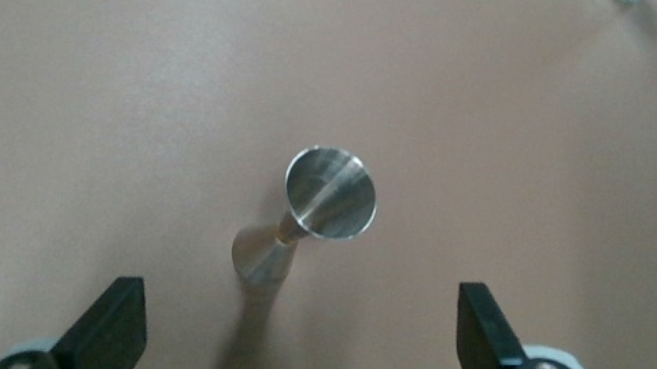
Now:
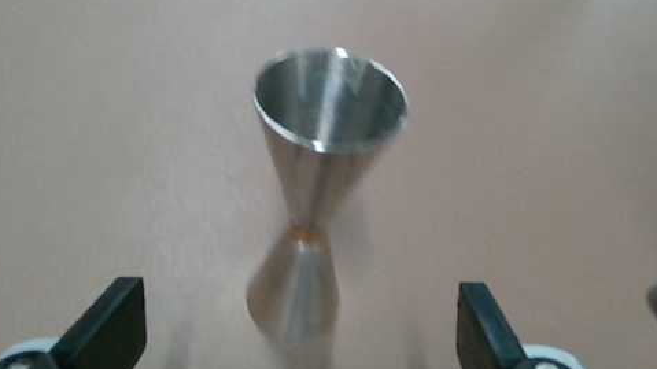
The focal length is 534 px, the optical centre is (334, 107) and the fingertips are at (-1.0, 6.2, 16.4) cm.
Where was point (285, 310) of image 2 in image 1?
[254, 264]
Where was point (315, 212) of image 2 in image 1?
[295, 233]
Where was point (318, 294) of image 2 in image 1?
[281, 265]
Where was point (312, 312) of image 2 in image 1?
[272, 272]
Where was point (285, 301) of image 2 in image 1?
[256, 260]
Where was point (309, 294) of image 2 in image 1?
[274, 263]
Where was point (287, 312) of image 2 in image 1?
[255, 265]
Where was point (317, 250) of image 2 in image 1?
[289, 246]
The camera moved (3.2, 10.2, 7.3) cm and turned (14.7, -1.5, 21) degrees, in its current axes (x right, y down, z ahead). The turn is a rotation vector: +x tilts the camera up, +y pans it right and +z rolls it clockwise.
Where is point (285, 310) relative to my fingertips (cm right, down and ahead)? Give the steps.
Match in image 1: (254, 264)
Lens distortion: small
Without the rotation = (254, 264) rotated by (-14.7, 1.5, -21) degrees = (355, 444)
Disparity in y = 444 - 310 = 134 px
Pixels from centre = 444 - 107 = 337 px
Depth = (focal length * move down - pixels from centre * move ahead) / disparity = (534 * 10.2 - 337 * 7.3) / 134 = (5446.8 - 2460.1) / 134 = 2986.7 / 134 = 22.3 cm
Right of the camera = (x - centre x) * depth / focal length = (285 - 334) * 22.3 / 534 = -2.0 cm
Down from the camera = (y - centre y) * depth / focal length = (310 - 107) * 22.3 / 534 = 8.5 cm
From the fingertips = (right, down, depth) - fingertips = (-2.0, 8.5, 22.3) - (-1.0, 6.2, 16.4) = (-1.0, 2.3, 5.9) cm
Between the fingers? no
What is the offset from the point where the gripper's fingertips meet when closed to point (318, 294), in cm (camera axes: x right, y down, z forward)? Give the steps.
Match in image 1: (281, 265)
Lens distortion: small
Without the rotation = (281, 265) rotated by (-14.7, 1.5, -21) degrees = (384, 434)
Disparity in y = 434 - 294 = 140 px
Pixels from centre = 434 - 107 = 327 px
Depth = (focal length * move down - pixels from centre * move ahead) / disparity = (534 * 10.2 - 327 * 7.3) / 140 = (5446.8 - 2387.1) / 140 = 3059.7 / 140 = 21.9 cm
Right of the camera = (x - centre x) * depth / focal length = (318 - 334) * 21.9 / 534 = -0.7 cm
Down from the camera = (y - centre y) * depth / focal length = (294 - 107) * 21.9 / 534 = 7.7 cm
From the fingertips = (right, down, depth) - fingertips = (-0.7, 7.7, 21.9) - (-1.0, 6.2, 16.4) = (0.3, 1.5, 5.5) cm
Between the fingers? no
